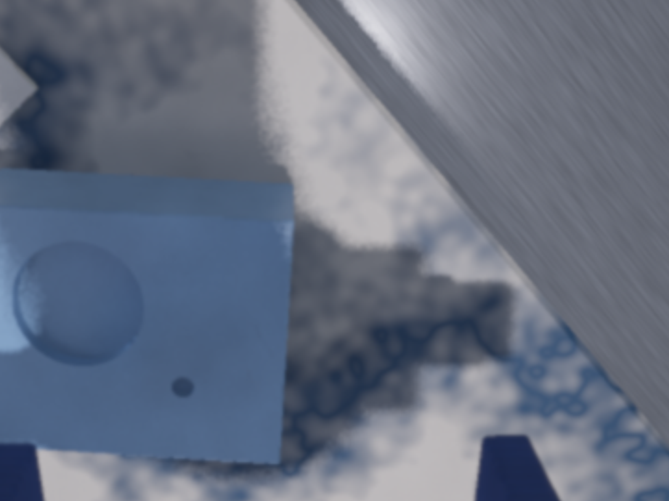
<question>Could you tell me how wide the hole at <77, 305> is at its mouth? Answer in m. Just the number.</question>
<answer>0.032</answer>
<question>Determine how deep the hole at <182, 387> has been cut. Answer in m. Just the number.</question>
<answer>0.003</answer>
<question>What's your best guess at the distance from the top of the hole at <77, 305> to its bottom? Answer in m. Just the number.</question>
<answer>0.005</answer>
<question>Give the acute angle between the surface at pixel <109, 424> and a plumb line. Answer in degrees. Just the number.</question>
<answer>90</answer>
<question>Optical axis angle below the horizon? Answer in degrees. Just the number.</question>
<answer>73</answer>
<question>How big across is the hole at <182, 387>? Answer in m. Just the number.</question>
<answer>0.006</answer>
